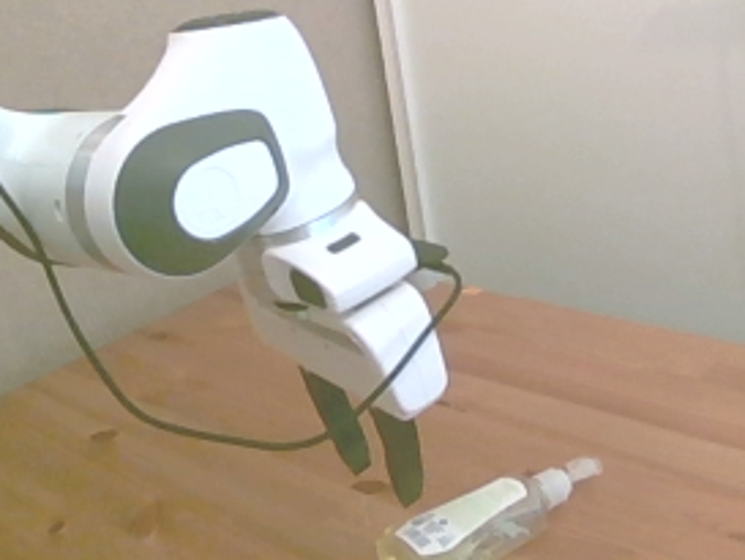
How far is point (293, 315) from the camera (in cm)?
73.7
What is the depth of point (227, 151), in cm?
59.4
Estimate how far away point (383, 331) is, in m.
0.639
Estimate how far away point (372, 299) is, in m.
0.649
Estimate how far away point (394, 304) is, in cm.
64.8
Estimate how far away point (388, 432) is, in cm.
70.7
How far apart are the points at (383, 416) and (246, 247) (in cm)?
14.2
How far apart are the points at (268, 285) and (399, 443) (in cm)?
14.2
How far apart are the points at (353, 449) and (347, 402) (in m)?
0.036
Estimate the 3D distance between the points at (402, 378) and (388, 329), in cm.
3.1
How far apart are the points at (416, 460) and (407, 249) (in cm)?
16.8
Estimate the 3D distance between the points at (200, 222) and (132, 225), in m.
0.036
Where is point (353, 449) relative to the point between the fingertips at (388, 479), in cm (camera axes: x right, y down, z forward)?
-2.7, -1.7, 1.3
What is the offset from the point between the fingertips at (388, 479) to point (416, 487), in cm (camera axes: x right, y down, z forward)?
2.1, -0.4, -3.0
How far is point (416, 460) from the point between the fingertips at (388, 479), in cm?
4.9
